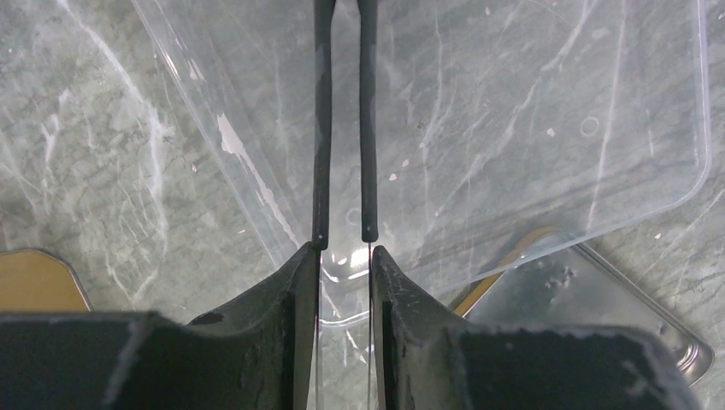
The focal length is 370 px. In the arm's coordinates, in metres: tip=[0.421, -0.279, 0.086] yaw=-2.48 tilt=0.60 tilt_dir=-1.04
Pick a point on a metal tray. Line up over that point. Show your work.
Metal tray: pixel (565, 289)
Spot straight below the gripper: (340, 203)
Offset right in the picture: about 0.150 m
Offset up in the picture: about -0.063 m
Picture right, in the arm's axes = (cos(yaw), sin(yaw)) = (cos(-2.48), sin(-2.48)) = (-0.789, -0.614)
Picture up, in the arm's axes = (-sin(yaw), cos(yaw)) = (0.614, -0.789)
Move = offset right * picture right + offset up * picture up = 0.150 * (-0.789, -0.614) + (-0.063) * (0.614, -0.789) = (-0.157, -0.042) m
New position = tip + move = (0.421, -0.279) + (-0.157, -0.042) = (0.264, -0.321) m
Distance to move = sqrt((-0.157)^2 + (-0.042)^2) = 0.163 m
Already lined up (within 0.02 m)? 0.163 >= 0.02, so no
